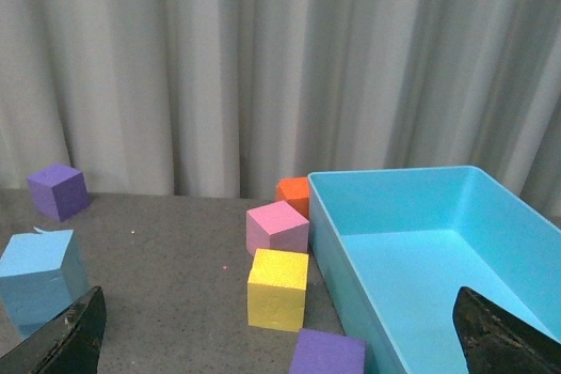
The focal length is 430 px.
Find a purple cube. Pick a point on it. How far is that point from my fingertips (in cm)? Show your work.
Where the fingertips would meet: pixel (269, 298), depth ~ 10.0 cm
Purple cube: pixel (59, 191), depth ~ 62.3 cm
Ahead = object depth - fingertip depth = 62.3 - 10.0 = 52.3 cm
Right of the fingertips ~ -26.8 cm
Down from the fingertips ~ -3.9 cm
Distance = sqrt(ahead**2 + right**2 + down**2) = sqrt(52.3**2 + (-26.8)**2 + (-3.9)**2) = 58.9 cm
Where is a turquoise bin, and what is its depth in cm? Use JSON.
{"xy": [400, 237], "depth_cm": 60.1}
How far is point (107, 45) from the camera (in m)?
0.587
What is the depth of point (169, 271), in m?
0.539
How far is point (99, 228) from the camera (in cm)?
62.5
